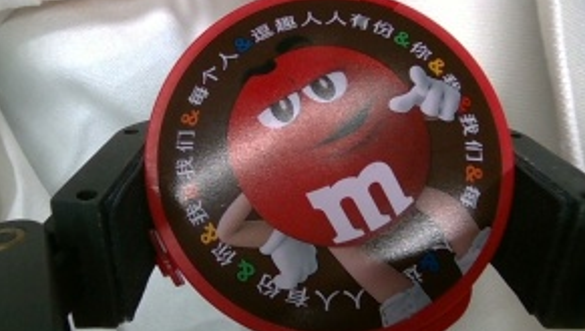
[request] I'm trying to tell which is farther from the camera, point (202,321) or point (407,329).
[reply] point (202,321)
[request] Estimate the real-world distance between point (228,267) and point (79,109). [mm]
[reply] 111
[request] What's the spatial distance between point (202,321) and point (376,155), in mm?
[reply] 104
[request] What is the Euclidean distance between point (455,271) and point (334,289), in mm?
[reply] 22
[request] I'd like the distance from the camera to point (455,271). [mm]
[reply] 80
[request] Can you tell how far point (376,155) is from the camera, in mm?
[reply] 83
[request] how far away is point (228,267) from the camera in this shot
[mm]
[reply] 80
